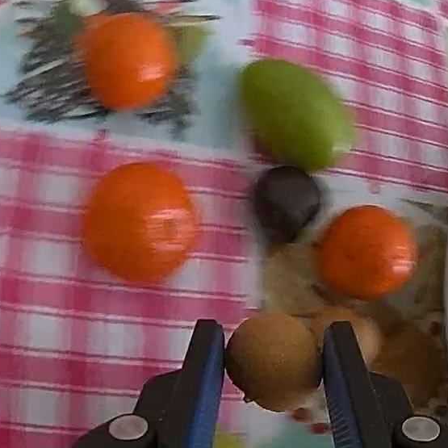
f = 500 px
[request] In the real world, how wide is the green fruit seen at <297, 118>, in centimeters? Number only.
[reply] 3.7
